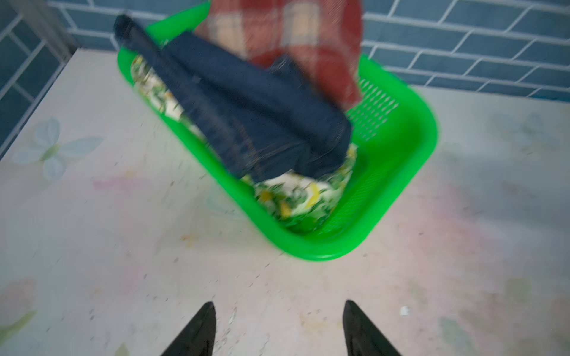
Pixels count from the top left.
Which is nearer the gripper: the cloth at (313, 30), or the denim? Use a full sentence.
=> Measured against the cloth at (313, 30) and the denim, the gripper tips sit closer to the denim.
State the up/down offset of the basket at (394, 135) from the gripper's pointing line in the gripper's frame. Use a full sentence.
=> In the tool frame, the up-or-down offset from the tool line to the basket is 2.9 cm up.
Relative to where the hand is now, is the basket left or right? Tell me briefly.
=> Measured against the claw, the basket lies right.
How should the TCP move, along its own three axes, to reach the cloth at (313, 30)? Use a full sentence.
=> The gripper should go 4.3 cm right, 13.9 cm up and 20.6 cm forward.
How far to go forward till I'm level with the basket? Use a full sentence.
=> Along where the gripper points, the separation between its tips and the basket is 22.9 cm.
